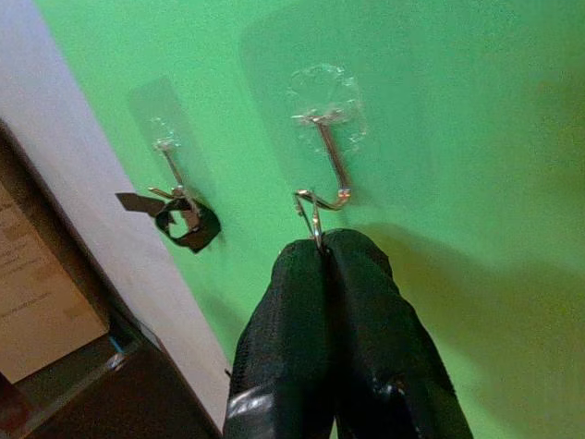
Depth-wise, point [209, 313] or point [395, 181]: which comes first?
Point [395, 181].

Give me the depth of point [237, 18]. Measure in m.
Around 0.099 m.

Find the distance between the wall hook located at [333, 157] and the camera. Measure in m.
Around 0.099 m.

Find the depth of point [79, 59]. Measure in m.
Around 0.201 m.

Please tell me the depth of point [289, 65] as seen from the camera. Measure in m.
Around 0.096 m.

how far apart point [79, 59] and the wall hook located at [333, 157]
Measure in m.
Around 0.176 m.

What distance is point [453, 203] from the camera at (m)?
Around 0.082 m.

